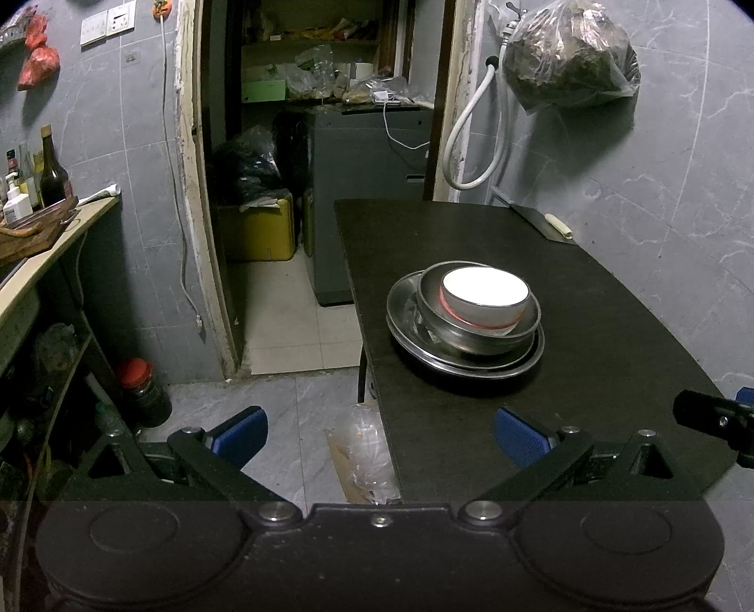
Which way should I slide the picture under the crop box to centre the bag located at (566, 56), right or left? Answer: left
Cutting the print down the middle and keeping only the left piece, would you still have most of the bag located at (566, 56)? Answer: no
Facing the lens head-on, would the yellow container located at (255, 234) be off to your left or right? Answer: right
